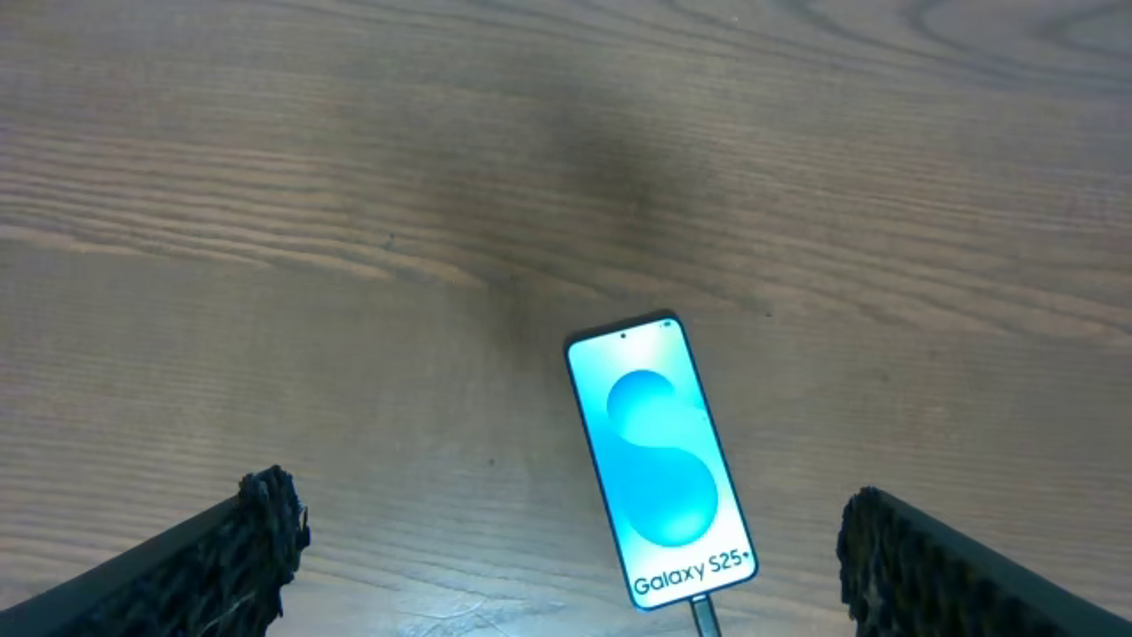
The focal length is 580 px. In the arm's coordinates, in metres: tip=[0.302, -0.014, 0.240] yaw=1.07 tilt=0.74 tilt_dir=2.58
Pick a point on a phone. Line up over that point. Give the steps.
Phone: at (685, 549)
Spot straight below the gripper: (543, 497)
Offset right in the image ≈ 0.080 m
Offset up in the image ≈ -0.027 m
Image right, in the arm's axes = (cos(yaw), sin(yaw)) = (cos(1.07), sin(1.07)) = (0.480, 0.877)
Image up, in the arm's axes = (-sin(yaw), cos(yaw)) = (-0.877, 0.480)
Move = offset right · image right + offset up · image up = 0.080 · (0.480, 0.877) + (-0.027) · (-0.877, 0.480) = (0.062, 0.057) m
New position = tip + move = (0.302, -0.014) + (0.062, 0.057) = (0.364, 0.043) m
Length of the move = √(0.062² + 0.057²) = 0.084 m
Lined up before moving (within 0.02 m)? 0.084 ≥ 0.02, so no
